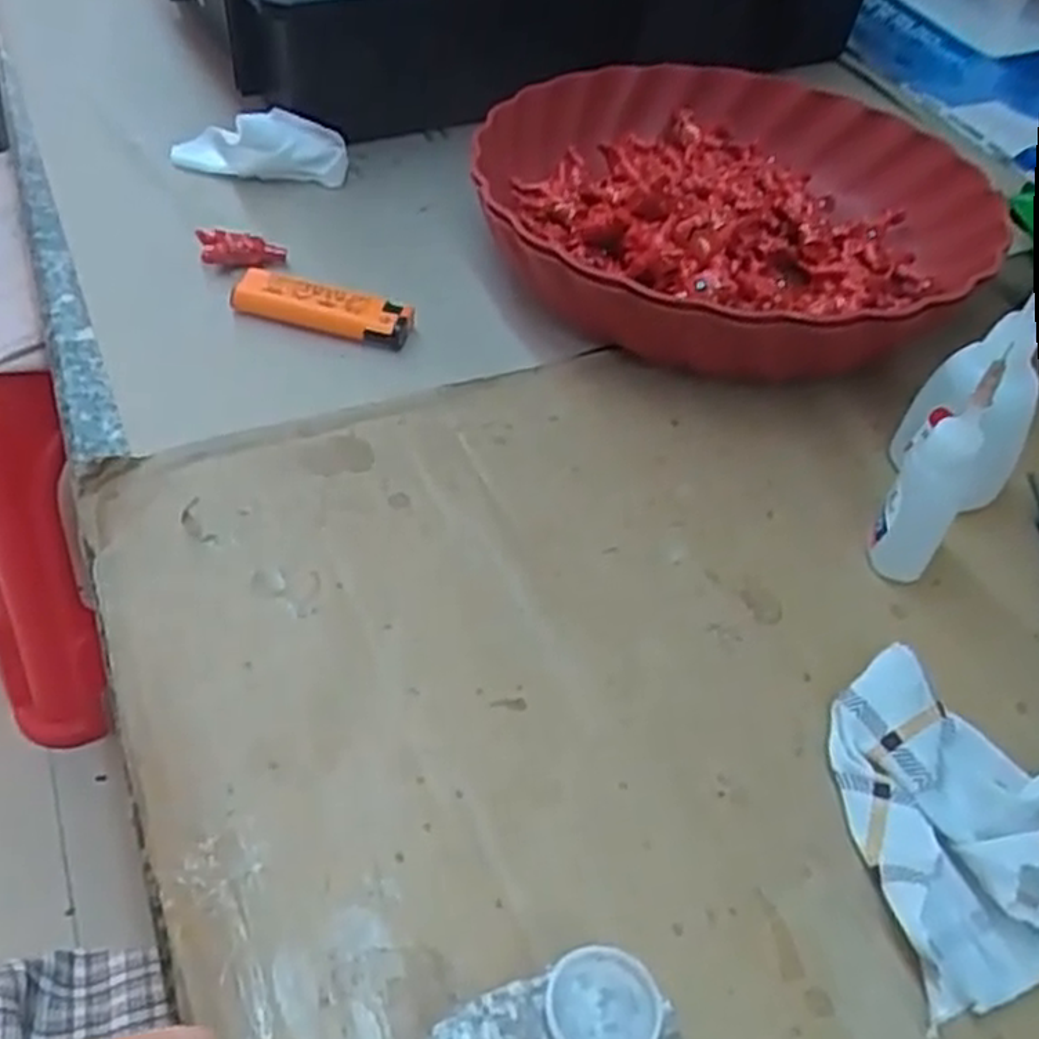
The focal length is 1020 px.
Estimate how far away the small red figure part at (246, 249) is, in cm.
47.8
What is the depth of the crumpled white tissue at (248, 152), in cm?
53.6
